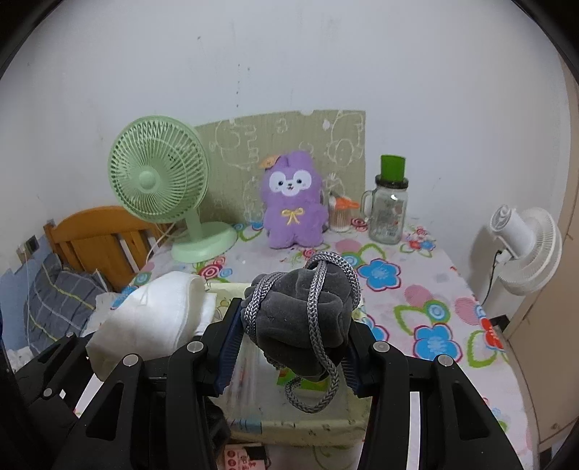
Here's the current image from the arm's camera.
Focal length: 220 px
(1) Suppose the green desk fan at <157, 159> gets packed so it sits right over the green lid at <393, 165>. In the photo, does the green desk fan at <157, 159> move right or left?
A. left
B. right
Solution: B
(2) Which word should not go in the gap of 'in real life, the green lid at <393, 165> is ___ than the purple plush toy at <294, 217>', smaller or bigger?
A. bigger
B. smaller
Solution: A
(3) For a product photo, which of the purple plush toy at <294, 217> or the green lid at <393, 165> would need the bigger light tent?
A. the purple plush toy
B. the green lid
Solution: A
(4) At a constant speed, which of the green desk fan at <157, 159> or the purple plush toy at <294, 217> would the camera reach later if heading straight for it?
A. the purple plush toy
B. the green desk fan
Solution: A
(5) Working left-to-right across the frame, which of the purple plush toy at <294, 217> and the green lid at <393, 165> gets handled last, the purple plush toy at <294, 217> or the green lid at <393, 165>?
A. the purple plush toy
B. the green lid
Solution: B
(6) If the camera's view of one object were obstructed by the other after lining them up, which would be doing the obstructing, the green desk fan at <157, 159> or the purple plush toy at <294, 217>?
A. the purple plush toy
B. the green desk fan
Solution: B
